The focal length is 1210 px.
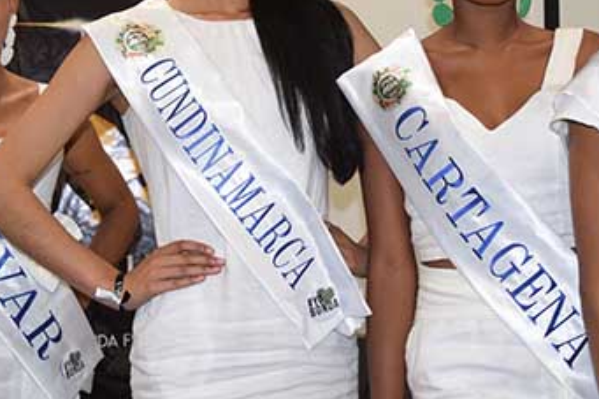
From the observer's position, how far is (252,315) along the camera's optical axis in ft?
5.57

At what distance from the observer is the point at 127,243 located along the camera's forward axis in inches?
93.5

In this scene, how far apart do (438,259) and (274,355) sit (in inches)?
10.9

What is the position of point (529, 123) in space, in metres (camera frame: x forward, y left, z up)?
(1.67, -0.32, 0.10)

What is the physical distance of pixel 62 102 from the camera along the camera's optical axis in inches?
68.4

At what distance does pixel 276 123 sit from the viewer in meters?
1.75

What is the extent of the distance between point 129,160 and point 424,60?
1.39 metres

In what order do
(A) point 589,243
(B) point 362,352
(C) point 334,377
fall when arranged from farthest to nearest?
(B) point 362,352
(C) point 334,377
(A) point 589,243

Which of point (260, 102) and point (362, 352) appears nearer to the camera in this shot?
point (260, 102)

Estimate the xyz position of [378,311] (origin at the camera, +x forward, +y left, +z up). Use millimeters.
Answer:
(1757, -115, -163)

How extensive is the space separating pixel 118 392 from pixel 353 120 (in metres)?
1.43

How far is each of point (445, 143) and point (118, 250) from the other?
2.88 ft

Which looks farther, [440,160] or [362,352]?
[362,352]

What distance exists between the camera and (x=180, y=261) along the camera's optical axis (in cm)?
169

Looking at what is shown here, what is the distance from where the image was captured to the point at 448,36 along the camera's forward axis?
6.02 feet

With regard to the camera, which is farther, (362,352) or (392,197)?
(362,352)

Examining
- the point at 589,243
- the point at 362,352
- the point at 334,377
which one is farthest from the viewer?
the point at 362,352

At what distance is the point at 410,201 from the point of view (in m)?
1.76

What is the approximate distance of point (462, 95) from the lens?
1.74 m

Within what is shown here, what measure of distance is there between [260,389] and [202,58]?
480 millimetres

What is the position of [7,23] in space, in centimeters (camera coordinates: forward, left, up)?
(216, 52, 31)

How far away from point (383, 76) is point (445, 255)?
0.89 feet

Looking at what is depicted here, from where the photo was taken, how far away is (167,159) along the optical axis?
177cm
